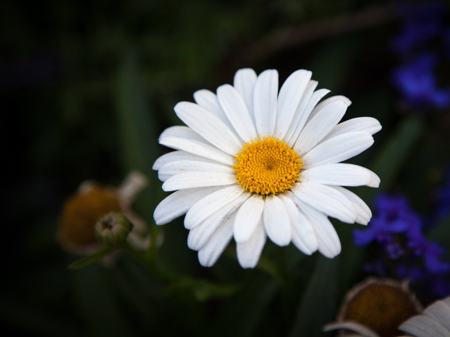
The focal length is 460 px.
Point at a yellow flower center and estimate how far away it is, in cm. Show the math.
Position in the image: (267, 166)
Opposite edges: (233, 167), (301, 165)
Apparent size = √((301 - 233)² + (167 - 165)²) = 68 px
Real size ≈ 2.1 cm
Distance = focal length × real size / apparent size = 460 × 2.1 / 68 = 14.2 cm
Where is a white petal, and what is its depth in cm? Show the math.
Position in the image: (197, 148)
Opposite edges: (162, 139), (234, 159)
Apparent size = √((234 - 162)² + (159 - 139)²) = 75 px
Real size ≈ 2.3 cm
Distance = focal length × real size / apparent size = 460 × 2.3 / 75 = 14.1 cm
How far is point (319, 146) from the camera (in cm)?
13.7
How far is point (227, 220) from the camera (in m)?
0.129
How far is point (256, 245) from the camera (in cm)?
12.2
